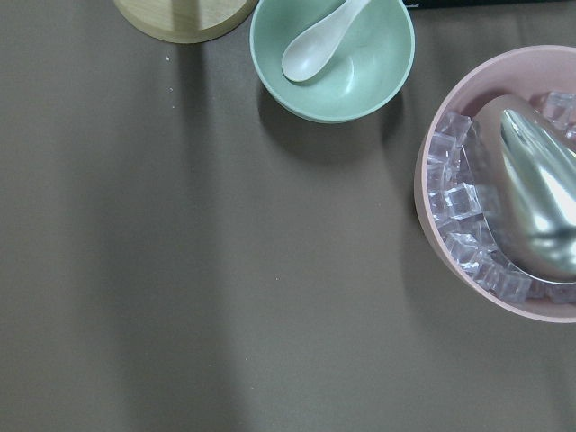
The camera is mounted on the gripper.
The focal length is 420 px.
How far into the scene is the spot at pixel 441,193, counting from the camera? (in cm) 33.0 cm.
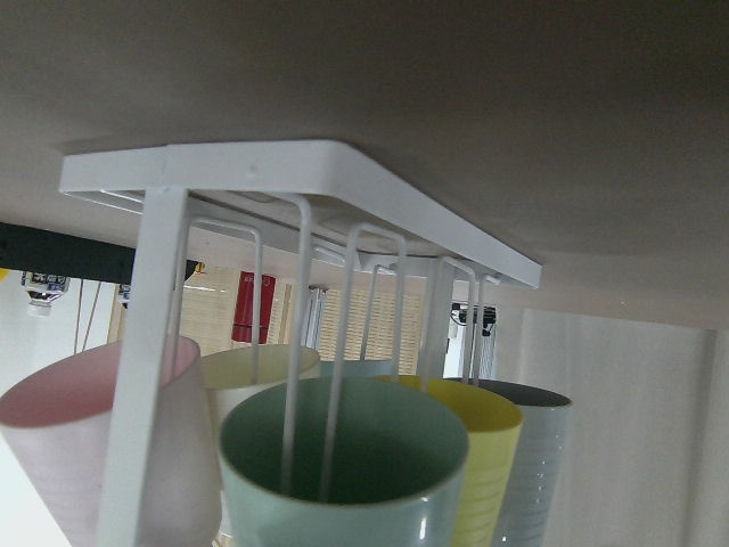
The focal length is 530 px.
How far into the scene is the spot at pixel 644,409, counting from the camera? (in cm) 127.4 cm.
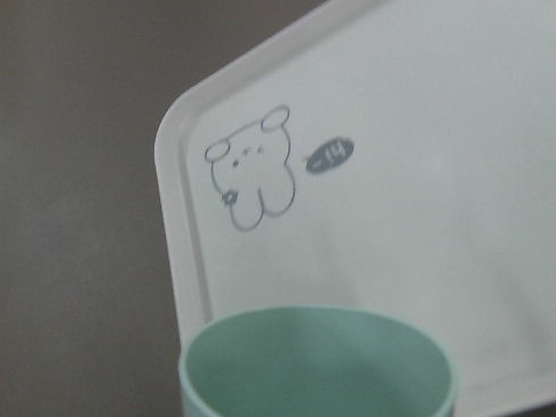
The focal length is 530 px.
How far into the scene is the spot at pixel 396,240, counting from the camera? (in cm) 25.2 cm.
